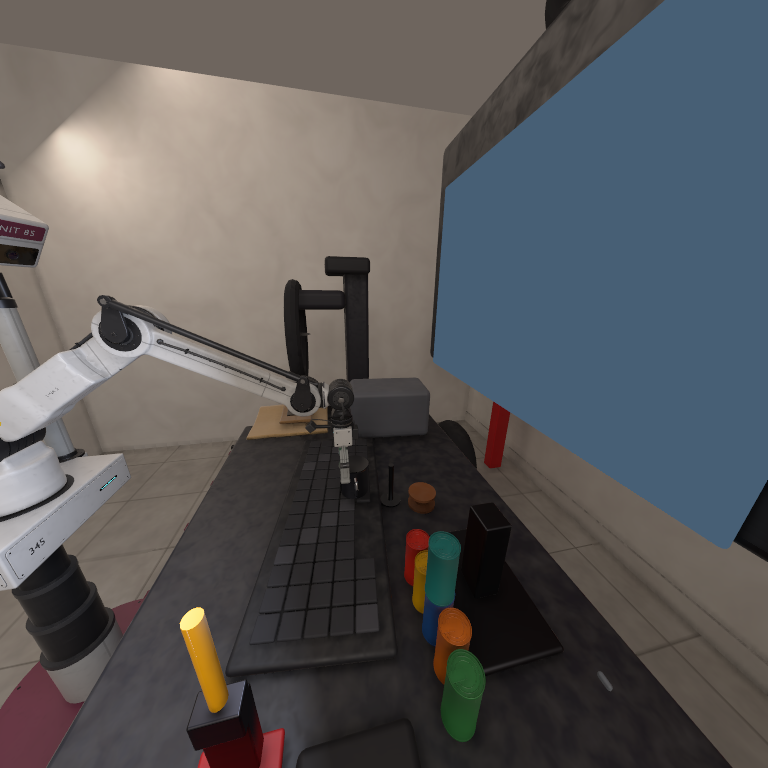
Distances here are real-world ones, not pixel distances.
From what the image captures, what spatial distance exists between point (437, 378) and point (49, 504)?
2885mm

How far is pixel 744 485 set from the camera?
0.195 m

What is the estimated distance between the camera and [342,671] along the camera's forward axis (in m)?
0.503

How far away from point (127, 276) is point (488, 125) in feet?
9.676

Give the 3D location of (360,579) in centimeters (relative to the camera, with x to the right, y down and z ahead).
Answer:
(-5.6, 46.5, 64.0)

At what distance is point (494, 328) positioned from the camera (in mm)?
473

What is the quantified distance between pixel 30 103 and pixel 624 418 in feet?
11.937

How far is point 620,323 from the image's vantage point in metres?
0.270

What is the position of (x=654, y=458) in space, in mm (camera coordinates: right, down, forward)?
(249, 69, 248)

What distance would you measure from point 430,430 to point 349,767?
3.578 ft

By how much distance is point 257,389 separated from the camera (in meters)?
0.687

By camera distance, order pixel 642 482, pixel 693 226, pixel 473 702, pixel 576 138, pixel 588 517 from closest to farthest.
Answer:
1. pixel 693 226
2. pixel 642 482
3. pixel 576 138
4. pixel 473 702
5. pixel 588 517

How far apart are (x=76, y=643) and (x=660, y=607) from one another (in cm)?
244.2

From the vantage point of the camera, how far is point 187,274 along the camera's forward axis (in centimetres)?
232.2

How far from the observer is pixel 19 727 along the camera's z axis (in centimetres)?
81.1

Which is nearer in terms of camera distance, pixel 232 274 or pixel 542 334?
pixel 542 334

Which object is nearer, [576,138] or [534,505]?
[576,138]

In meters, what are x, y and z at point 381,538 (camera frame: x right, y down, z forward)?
(-0.007, 0.431, 0.751)

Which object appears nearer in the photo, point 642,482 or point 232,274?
point 642,482

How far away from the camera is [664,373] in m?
0.237

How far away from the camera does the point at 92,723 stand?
0.440 meters

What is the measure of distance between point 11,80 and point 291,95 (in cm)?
179.2

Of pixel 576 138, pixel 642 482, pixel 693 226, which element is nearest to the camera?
pixel 693 226
